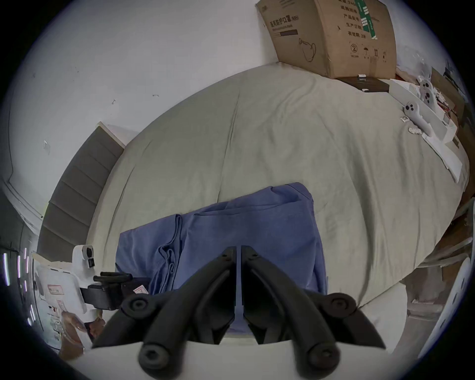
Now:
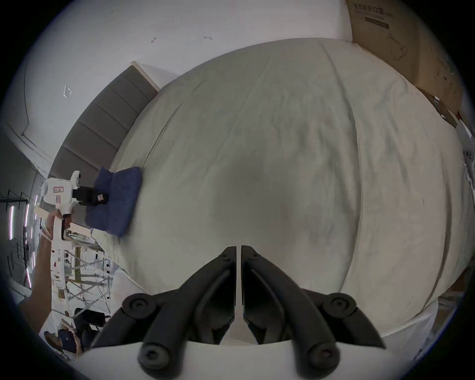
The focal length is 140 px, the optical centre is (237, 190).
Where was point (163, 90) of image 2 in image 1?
[127, 147]
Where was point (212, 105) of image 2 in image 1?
[151, 165]
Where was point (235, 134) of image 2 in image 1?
[159, 187]
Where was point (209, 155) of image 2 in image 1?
[146, 204]
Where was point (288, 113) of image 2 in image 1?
[187, 163]
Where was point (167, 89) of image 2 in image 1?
[130, 145]
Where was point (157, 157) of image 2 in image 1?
[122, 209]
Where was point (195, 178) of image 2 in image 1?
[139, 219]
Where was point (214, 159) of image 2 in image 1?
[148, 206]
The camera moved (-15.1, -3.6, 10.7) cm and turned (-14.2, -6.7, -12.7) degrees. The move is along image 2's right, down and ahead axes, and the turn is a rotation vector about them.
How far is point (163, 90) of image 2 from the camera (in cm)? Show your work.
Match in image 1: (127, 147)
Lens distortion: too large to triangulate
Depth by eye ≈ 74.5 cm
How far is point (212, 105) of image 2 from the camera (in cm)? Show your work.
Match in image 1: (151, 165)
Lens distortion: too large to triangulate
Depth by eye ≈ 31.5 cm
